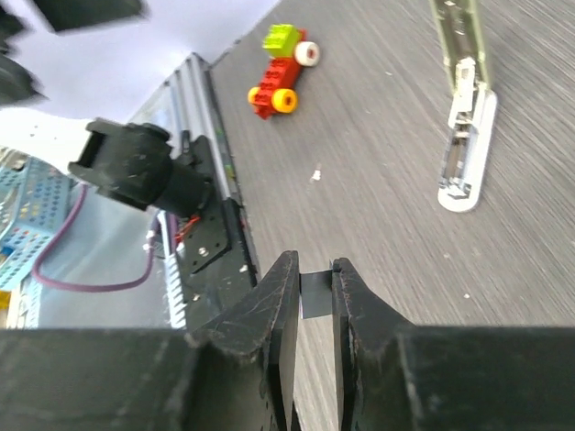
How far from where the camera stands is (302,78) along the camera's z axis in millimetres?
489

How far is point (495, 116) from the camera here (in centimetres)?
30.8

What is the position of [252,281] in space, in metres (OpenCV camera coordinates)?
(-0.036, 0.070, 0.426)

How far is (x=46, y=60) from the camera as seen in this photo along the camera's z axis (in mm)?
657

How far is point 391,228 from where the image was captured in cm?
33.6

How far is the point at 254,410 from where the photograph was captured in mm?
59

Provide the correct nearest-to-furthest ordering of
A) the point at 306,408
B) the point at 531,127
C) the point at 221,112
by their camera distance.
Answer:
the point at 531,127, the point at 306,408, the point at 221,112

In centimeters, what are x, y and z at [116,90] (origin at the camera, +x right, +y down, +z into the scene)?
(-29.8, -22.0, 72.5)

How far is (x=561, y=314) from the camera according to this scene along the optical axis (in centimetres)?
23.4

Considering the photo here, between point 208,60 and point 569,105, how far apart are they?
0.599 metres

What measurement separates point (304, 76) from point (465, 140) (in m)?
0.255

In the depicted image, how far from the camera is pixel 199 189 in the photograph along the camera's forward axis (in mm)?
496

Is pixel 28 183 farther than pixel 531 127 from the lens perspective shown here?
Yes

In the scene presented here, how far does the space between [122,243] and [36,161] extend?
35.0cm

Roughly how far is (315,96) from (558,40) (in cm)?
24.8

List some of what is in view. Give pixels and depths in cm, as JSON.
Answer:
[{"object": "thin grey strip", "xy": [316, 296], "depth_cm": 14.0}]

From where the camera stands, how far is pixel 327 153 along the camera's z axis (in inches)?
16.43
